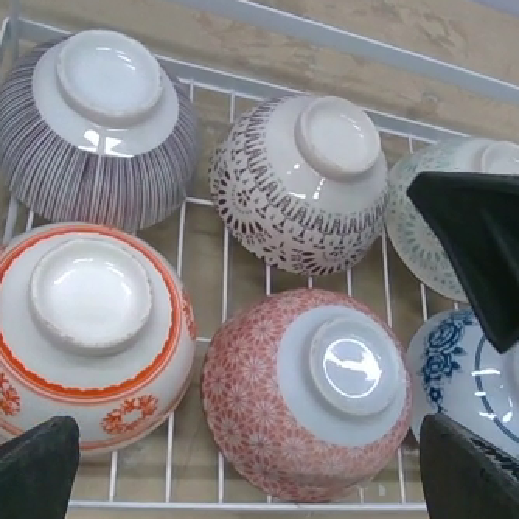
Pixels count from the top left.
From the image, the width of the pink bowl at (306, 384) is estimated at 10.3 centimetres.
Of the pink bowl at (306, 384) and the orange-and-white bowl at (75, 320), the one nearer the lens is the orange-and-white bowl.
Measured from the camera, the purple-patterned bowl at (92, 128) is 28.2 centimetres away.
